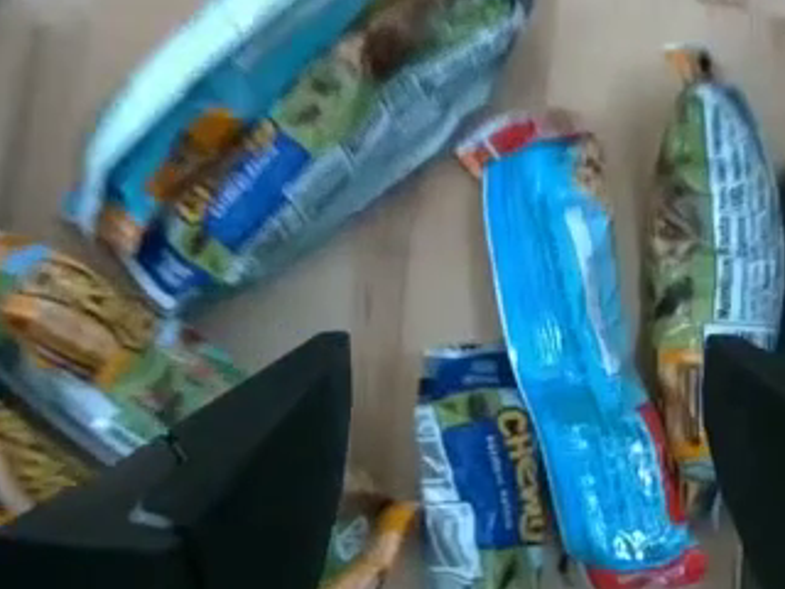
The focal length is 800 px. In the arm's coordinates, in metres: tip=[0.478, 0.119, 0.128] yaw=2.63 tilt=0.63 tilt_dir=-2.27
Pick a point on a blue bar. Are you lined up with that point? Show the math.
Blue bar: at (567, 332)
Going straight down, the gripper lands at: (449, 401)
Gap right in the picture ≈ 0.029 m
Gap up in the picture ≈ 0.016 m
Picture right, in the arm's axes = (cos(yaw), sin(yaw)) = (cos(2.63), sin(2.63)) = (-0.872, 0.490)
Picture up, in the arm's axes = (-sin(yaw), cos(yaw)) = (-0.490, -0.872)
Move = gap right × picture right + gap up × picture up = 0.029 × (-0.872, 0.490) + 0.016 × (-0.490, -0.872) = (-0.033, 0.000) m
New position = tip + move = (0.478, 0.119) + (-0.033, 0.000) = (0.445, 0.119) m
Length of the move = √((-0.033)² + 0.000²) = 0.033 m
Lined up (within 0.02 m)? 0.033 ≥ 0.02, so no
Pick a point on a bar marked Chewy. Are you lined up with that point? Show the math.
Bar marked Chewy: at (474, 492)
Going straight down, the gripper lands at: (449, 401)
Gap right in the picture ≈ 0.006 m
Gap up in the picture ≈ -0.022 m
Picture right, in the arm's axes = (cos(yaw), sin(yaw)) = (cos(2.63), sin(2.63)) = (-0.872, 0.490)
Picture up, in the arm's axes = (-sin(yaw), cos(yaw)) = (-0.490, -0.872)
Move = gap right × picture right + gap up × picture up = 0.006 × (-0.872, 0.490) + (-0.022) × (-0.490, -0.872) = (0.006, 0.022) m
New position = tip + move = (0.478, 0.119) + (0.006, 0.022) = (0.484, 0.141) m
Length of the move = √(0.006² + 0.022²) = 0.023 m
Lined up (within 0.02 m)? 0.023 ≥ 0.02, so no
